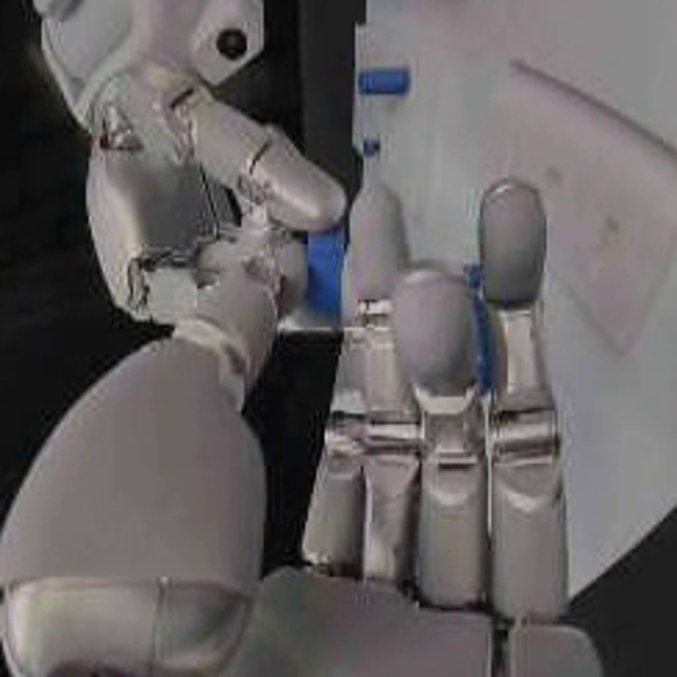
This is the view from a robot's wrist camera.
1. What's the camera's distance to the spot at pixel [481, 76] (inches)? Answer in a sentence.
The estimated depth of the spot at pixel [481, 76] from the camera is 7.6 inches.
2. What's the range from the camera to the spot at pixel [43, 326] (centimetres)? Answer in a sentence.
The estimated depth of the spot at pixel [43, 326] from the camera is 101.3 centimetres.
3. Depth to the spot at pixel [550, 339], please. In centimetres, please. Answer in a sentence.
Along the camera's viewing axis, the spot at pixel [550, 339] is 18.2 centimetres out.
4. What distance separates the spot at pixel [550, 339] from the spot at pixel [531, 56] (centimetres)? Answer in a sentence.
The distance from the spot at pixel [550, 339] to the spot at pixel [531, 56] is 11.1 centimetres.
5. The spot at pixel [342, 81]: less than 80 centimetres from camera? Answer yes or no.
Yes.
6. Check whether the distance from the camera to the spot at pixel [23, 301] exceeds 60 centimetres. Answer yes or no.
Yes.
